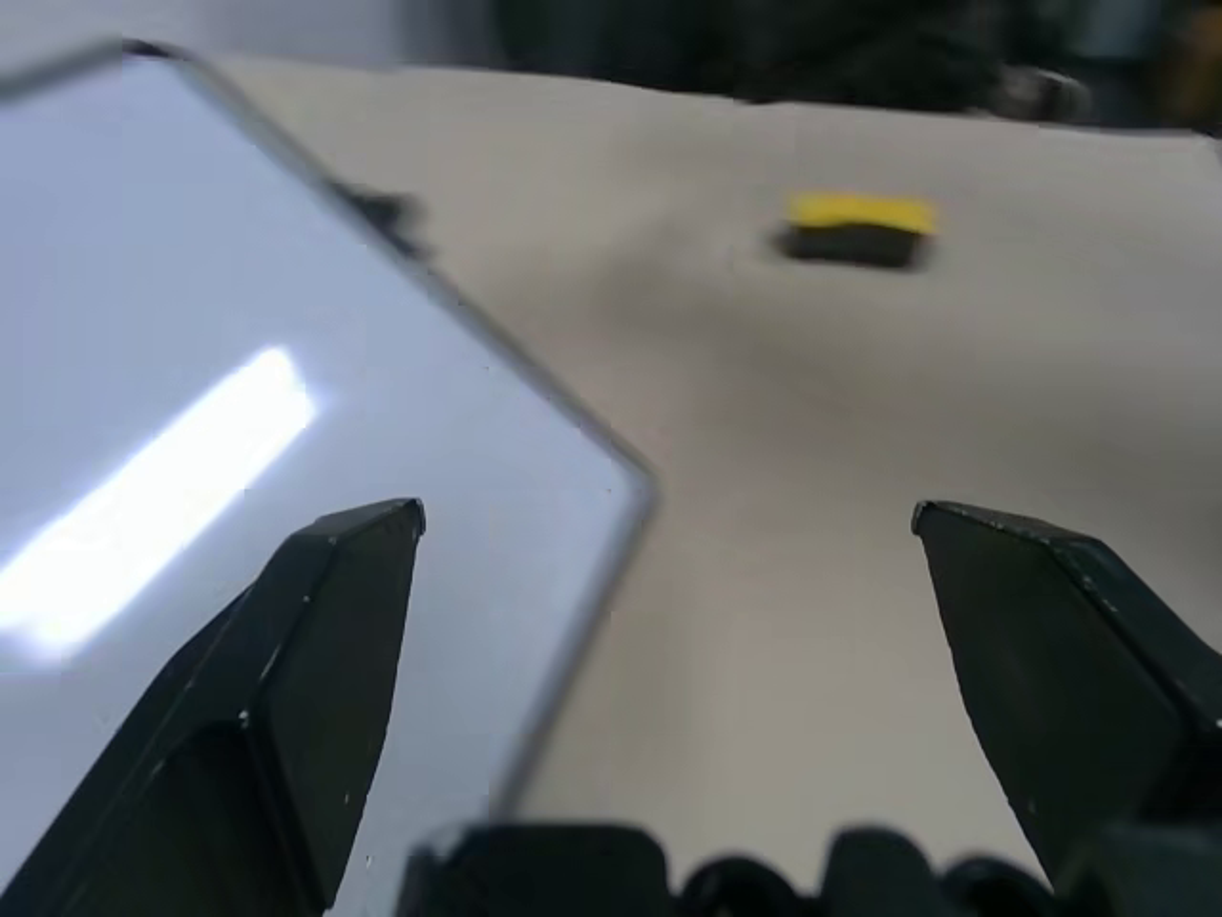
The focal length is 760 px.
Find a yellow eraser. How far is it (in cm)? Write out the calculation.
Pixel: (812, 211)
Opposite edges: (789, 209), (934, 216)
Span in pixels = sqrt((934 - 789)^2 + (216 - 209)^2) = 145 px
True span ≈ 6.9 cm
Depth = focal length * true span / span in pixels = 760 * 6.9 / 145 = 36.2 cm
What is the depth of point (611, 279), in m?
0.349
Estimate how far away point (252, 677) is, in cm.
6.1
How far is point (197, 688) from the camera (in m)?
0.061
